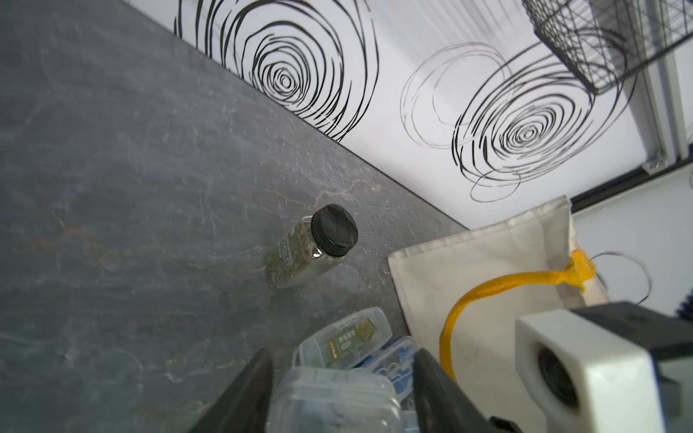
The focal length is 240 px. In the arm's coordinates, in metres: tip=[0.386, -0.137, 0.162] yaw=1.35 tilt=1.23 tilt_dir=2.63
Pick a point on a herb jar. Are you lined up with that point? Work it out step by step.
Herb jar: pixel (316, 244)
Where the gripper would land if lowered vertically: (221, 387)
Gap right in the picture: about 0.021 m
Gap up in the picture: about 0.088 m
Picture right, in the arm's axes = (cos(yaw), sin(yaw)) = (cos(1.35), sin(1.35)) = (0.219, 0.976)
Picture up, in the arm's axes = (-sin(yaw), cos(yaw)) = (-0.976, 0.219)
Move = gap right * picture right + gap up * picture up = 0.021 * (0.219, 0.976) + 0.088 * (-0.976, 0.219) = (-0.081, 0.040) m
Goal = tip + move = (0.386, -0.137) + (-0.081, 0.040) = (0.305, -0.097) m
Length of the move = sqrt((-0.081)^2 + 0.040^2) = 0.090 m
Lined up (within 0.02 m)? 0.090 >= 0.02, so no
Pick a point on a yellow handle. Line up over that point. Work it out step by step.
Yellow handle: pixel (578, 271)
Where the gripper would land if lowered vertically: (221, 387)
Gap right in the picture: about 0.247 m
Gap up in the picture: about 0.087 m
Picture right, in the arm's axes = (cos(yaw), sin(yaw)) = (cos(1.35), sin(1.35)) = (0.219, 0.976)
Picture up, in the arm's axes = (-sin(yaw), cos(yaw)) = (-0.976, 0.219)
Move = gap right * picture right + gap up * picture up = 0.247 * (0.219, 0.976) + 0.087 * (-0.976, 0.219) = (-0.031, 0.260) m
Goal = tip + move = (0.386, -0.137) + (-0.031, 0.260) = (0.355, 0.123) m
Length of the move = sqrt((-0.031)^2 + 0.260^2) = 0.262 m
Lined up already (within 0.02 m)? 0.262 >= 0.02, so no
